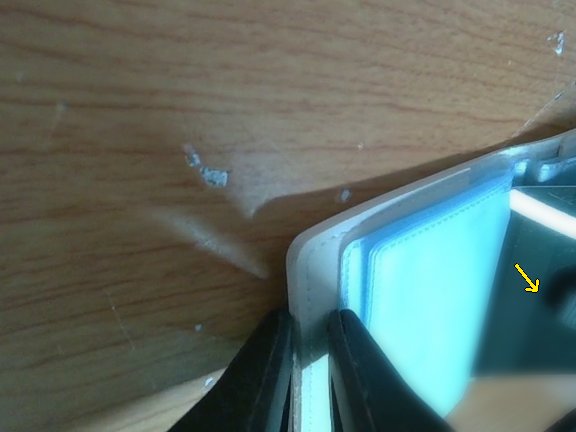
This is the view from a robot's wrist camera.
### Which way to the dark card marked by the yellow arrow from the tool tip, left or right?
right

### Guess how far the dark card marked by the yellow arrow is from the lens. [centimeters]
roughly 13.6 cm

